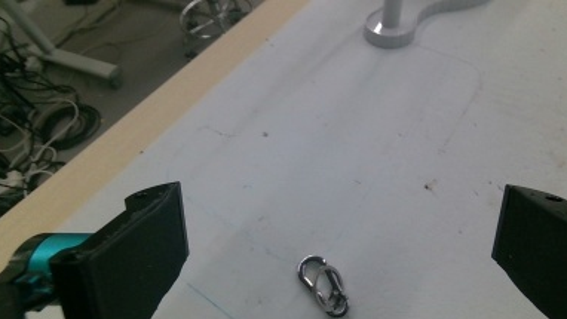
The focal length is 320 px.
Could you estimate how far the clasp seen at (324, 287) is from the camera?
23.5 cm
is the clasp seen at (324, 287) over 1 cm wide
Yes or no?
yes
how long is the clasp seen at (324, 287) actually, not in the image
4.9 cm
